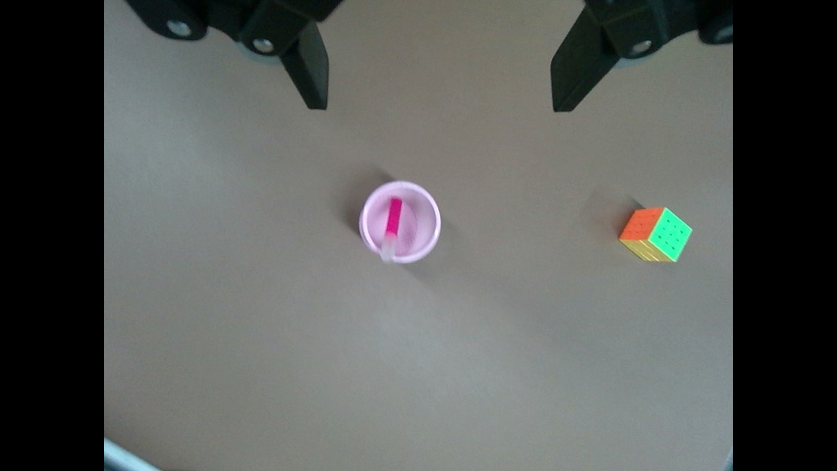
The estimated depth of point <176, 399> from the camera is 46.1 cm.
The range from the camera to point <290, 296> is 49.5 cm.
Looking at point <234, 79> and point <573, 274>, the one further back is point <573, 274>.
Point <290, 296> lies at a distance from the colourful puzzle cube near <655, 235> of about 52.4 cm.
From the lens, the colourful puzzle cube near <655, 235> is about 55.5 cm away.
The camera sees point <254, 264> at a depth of 48.6 cm.
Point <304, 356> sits 49.7 cm from the camera.
